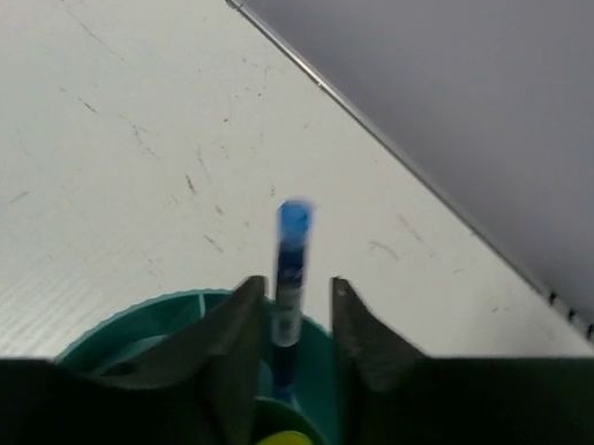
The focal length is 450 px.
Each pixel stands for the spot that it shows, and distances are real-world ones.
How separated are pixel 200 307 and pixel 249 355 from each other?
0.067 m

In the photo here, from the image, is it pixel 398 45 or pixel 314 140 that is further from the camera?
pixel 398 45

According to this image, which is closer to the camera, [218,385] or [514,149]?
[218,385]

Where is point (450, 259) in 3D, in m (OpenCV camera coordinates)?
(0.134, 0.033, 0.389)

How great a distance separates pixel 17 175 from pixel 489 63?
1.174 ft

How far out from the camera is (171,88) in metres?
0.333

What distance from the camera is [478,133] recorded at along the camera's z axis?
42.0 cm

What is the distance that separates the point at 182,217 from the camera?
0.963ft

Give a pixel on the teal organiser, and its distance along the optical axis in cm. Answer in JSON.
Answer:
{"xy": [137, 315], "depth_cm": 17.3}

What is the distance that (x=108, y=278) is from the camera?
10.12 inches

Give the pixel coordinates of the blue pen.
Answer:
(292, 232)

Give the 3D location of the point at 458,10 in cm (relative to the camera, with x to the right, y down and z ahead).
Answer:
(13.1, -17.2, 36.6)

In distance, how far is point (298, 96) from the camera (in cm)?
38.9

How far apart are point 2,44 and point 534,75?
38.7cm

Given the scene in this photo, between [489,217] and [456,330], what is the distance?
0.157 m

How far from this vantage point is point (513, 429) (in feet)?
0.099

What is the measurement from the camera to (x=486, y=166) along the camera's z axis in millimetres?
435

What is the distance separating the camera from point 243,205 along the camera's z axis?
318 mm

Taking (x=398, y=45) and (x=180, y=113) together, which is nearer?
(x=180, y=113)
